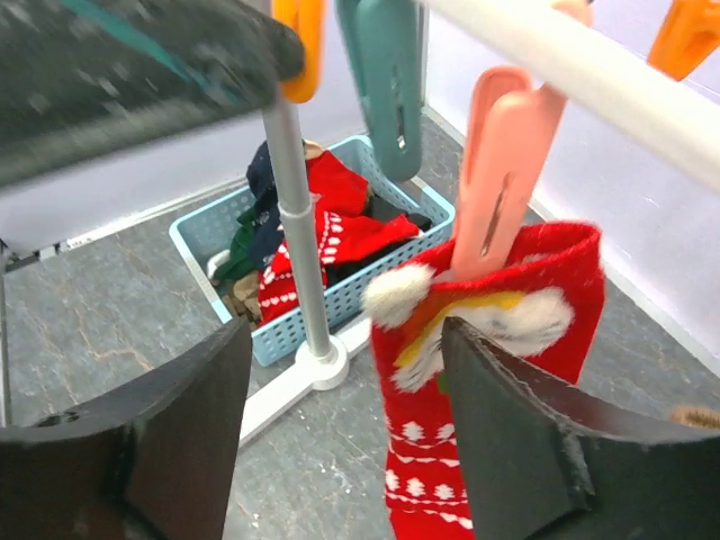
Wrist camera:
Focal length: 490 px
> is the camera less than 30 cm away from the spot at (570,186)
no
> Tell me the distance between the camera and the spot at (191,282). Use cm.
Its depth is about 64.1 cm.
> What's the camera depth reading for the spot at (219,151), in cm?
Estimated at 79.7 cm.
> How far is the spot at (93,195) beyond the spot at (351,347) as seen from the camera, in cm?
About 20.6 cm.
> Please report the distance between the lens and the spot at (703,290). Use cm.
It's 52.9 cm away.
